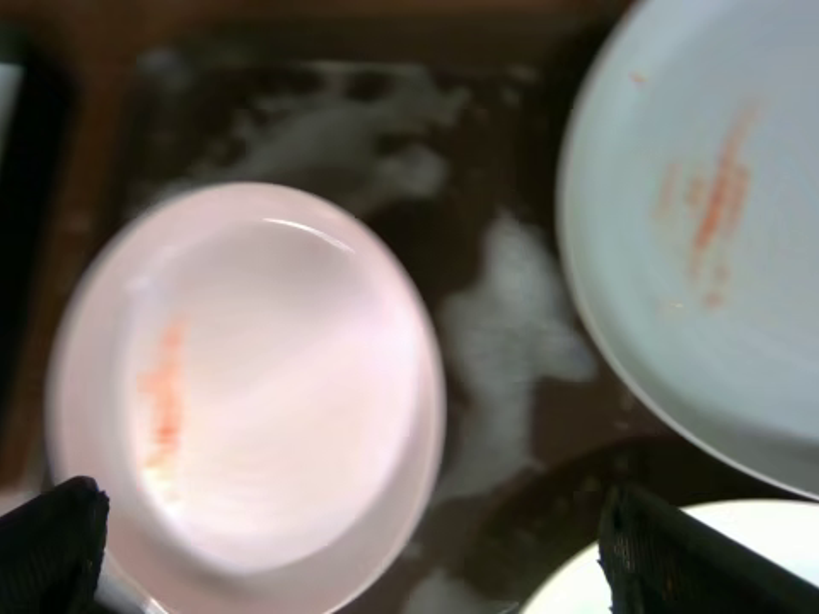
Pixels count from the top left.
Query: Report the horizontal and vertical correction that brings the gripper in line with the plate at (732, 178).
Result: right 13 cm / up 3 cm
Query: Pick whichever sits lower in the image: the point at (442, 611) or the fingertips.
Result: the point at (442, 611)
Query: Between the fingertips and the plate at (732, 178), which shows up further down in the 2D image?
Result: the fingertips
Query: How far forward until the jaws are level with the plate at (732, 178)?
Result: about 11 cm
